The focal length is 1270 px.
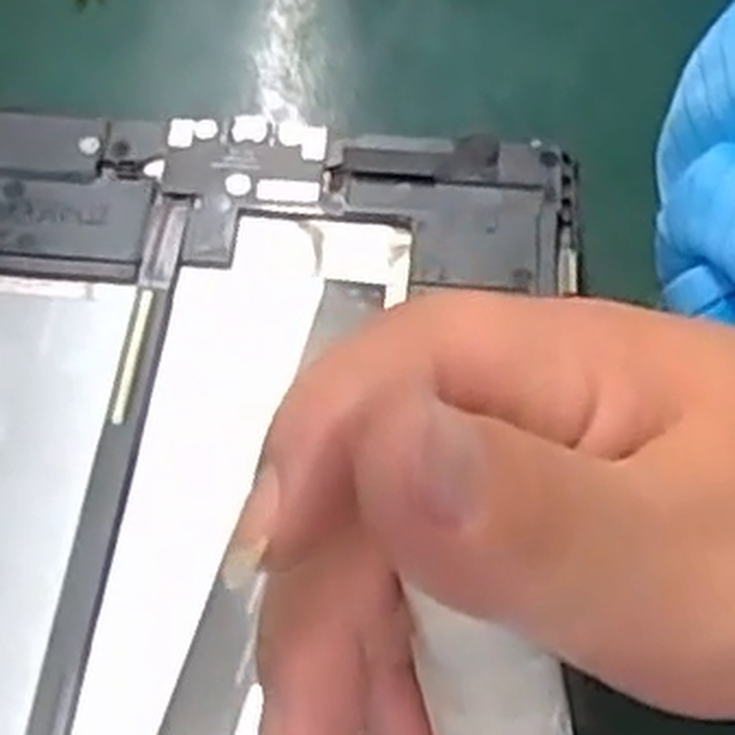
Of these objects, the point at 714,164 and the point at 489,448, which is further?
the point at 714,164

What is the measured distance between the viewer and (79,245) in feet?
0.906

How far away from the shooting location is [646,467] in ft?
0.556

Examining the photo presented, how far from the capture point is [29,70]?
33.5 centimetres

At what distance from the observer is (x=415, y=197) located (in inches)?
11.09

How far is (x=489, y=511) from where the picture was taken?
0.152 m

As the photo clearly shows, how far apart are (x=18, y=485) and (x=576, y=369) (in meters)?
0.124

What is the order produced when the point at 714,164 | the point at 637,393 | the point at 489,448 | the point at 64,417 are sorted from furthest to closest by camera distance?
the point at 64,417 > the point at 714,164 > the point at 637,393 > the point at 489,448

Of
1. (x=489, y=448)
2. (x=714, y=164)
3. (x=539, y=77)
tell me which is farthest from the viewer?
(x=539, y=77)

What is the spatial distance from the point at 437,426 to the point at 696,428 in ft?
0.139

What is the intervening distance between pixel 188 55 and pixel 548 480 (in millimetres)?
219

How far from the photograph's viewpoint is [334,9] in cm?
34.4

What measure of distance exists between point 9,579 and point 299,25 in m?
0.172

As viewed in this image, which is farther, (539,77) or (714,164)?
(539,77)

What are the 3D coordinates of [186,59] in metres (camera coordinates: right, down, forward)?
(-0.050, -0.084, 0.340)

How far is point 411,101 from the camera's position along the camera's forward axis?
32.6 centimetres

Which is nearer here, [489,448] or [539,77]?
[489,448]

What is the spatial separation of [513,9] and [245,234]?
12.2 centimetres

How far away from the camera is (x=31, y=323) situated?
0.880 feet

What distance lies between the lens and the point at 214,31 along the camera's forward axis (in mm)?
344

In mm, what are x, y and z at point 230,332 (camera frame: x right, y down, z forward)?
(-29, -8, 267)

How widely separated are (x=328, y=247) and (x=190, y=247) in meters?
0.030

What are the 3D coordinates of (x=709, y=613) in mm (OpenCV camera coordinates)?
(44, 31, 168)
